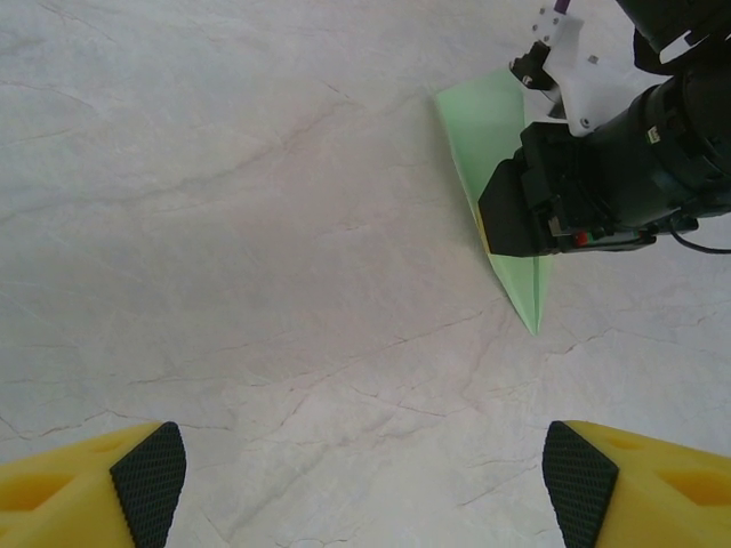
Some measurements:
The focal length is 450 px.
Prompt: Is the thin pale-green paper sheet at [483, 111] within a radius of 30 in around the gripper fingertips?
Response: Yes

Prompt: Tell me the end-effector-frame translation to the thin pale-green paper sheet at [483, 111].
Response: Right 4.0 in, up 1.3 in, forward 12.5 in

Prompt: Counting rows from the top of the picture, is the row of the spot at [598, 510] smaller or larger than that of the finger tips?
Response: Larger

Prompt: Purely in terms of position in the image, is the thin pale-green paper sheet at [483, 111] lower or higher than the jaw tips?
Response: Higher

